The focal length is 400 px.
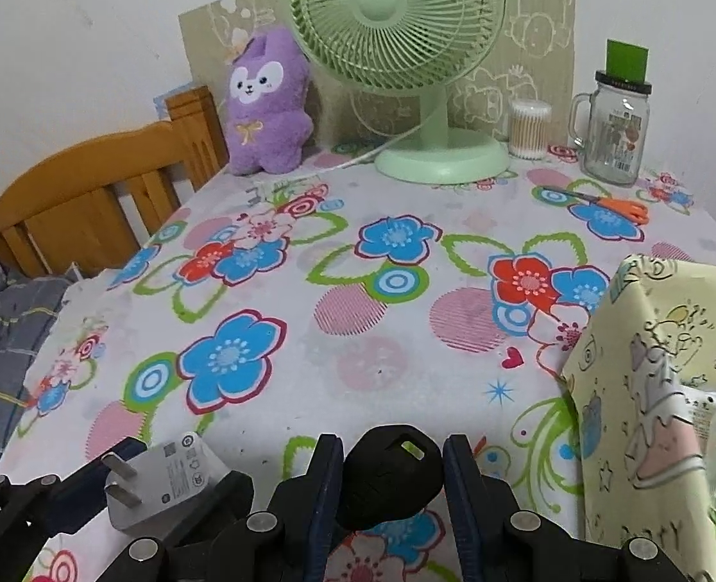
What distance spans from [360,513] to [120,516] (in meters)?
0.086

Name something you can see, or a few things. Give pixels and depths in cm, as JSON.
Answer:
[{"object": "small black key-shaped fob", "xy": [387, 486], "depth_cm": 10.6}, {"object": "yellow cartoon-print box", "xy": [652, 358], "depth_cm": 10.1}]

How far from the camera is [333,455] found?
10.2 cm

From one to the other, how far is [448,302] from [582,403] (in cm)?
12.9

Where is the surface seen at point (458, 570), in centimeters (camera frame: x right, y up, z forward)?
(4.3, -12.3, 13.9)

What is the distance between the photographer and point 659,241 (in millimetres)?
306

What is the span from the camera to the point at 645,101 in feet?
1.092

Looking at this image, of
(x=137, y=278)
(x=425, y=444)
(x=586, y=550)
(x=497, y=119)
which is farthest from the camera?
(x=497, y=119)

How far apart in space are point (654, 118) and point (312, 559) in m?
0.690

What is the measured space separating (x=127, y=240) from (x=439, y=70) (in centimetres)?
74.3

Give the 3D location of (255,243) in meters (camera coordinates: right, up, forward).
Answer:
(-0.102, 0.049, 0.385)

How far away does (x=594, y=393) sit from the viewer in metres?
0.150

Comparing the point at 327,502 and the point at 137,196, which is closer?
the point at 327,502

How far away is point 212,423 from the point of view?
0.737ft

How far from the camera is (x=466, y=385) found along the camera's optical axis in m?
0.220

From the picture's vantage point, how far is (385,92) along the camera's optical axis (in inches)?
14.90

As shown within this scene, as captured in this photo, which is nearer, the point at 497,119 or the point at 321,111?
the point at 497,119

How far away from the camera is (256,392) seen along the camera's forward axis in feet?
0.786
